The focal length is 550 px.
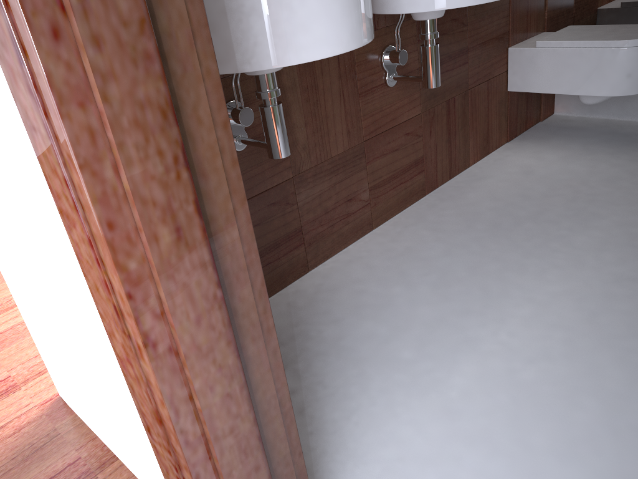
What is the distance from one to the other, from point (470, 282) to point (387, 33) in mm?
804

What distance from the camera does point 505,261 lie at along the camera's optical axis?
1612mm

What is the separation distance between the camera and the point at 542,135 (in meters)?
2.49

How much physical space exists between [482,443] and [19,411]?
1.06 m

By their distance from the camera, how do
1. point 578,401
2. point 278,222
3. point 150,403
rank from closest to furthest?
point 150,403 → point 578,401 → point 278,222

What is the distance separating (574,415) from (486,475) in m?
0.23

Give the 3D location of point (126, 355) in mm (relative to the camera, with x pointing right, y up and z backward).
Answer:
(-197, -119, -567)

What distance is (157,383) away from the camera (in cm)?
55

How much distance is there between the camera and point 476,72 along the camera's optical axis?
214 centimetres

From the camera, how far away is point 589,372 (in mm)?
1185

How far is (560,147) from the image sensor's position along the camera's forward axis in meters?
2.33

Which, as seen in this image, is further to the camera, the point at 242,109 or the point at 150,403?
the point at 242,109

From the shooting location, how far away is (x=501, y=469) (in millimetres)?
1006

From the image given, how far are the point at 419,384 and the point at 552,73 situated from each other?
1.54m

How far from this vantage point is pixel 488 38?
2145mm

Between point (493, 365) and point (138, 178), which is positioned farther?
point (493, 365)

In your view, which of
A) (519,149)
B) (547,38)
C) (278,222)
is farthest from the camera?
(519,149)

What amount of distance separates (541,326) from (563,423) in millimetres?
306

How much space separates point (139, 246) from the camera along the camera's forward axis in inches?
19.7

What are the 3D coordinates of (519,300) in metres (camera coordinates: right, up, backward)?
(0.52, -0.16, -1.44)

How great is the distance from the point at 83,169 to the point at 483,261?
1366 mm

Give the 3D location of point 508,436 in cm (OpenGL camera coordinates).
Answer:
(36, -38, -107)

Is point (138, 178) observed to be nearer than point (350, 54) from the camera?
Yes
